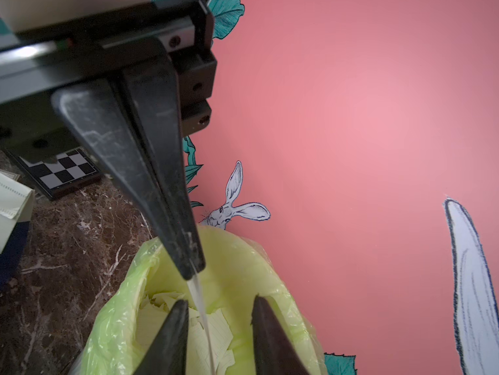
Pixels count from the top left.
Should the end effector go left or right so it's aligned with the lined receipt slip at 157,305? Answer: Left, that's it.
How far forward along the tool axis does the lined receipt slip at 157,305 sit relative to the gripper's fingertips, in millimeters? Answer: About 196mm, forward only.
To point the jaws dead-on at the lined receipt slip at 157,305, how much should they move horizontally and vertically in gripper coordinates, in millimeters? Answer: Move 107mm left and 267mm down.
